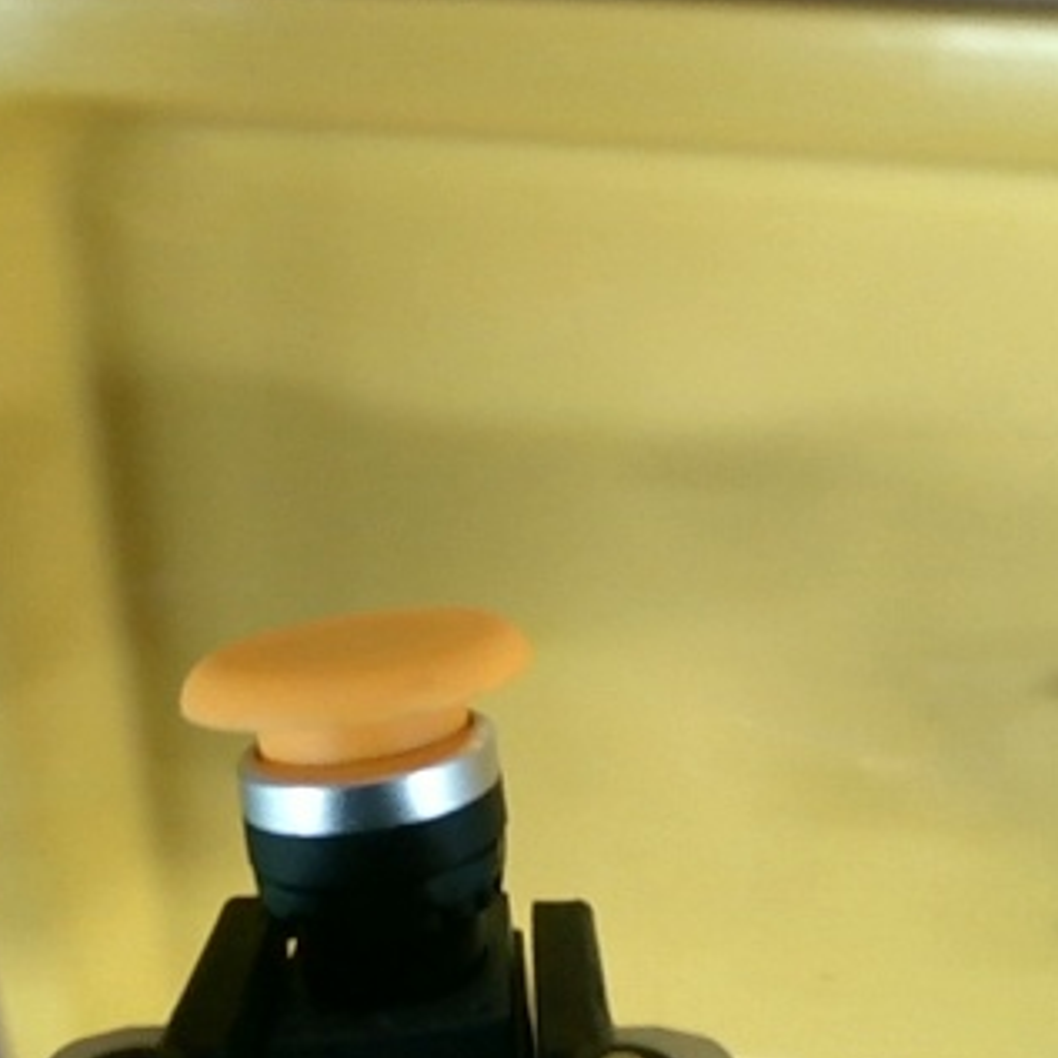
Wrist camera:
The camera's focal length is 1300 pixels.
What would the coordinates of the yellow-capped button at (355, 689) be in the camera's reference frame (x right, y down, z forward), in centimeters?
(-1.5, 2.2, 14.4)

